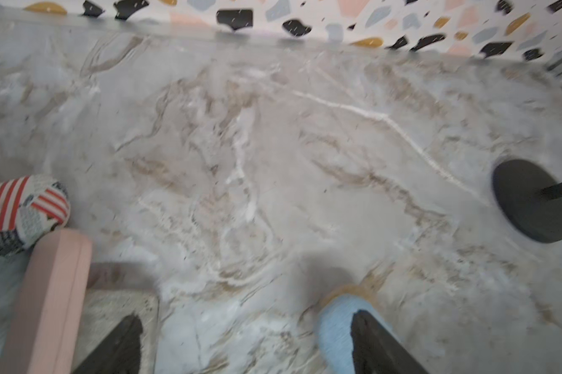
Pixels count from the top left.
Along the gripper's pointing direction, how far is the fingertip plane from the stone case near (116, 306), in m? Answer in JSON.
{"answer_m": 0.092}

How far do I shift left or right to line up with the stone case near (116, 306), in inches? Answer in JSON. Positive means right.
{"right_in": -4.0}

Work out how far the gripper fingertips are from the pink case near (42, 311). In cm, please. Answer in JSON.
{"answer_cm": 17.1}

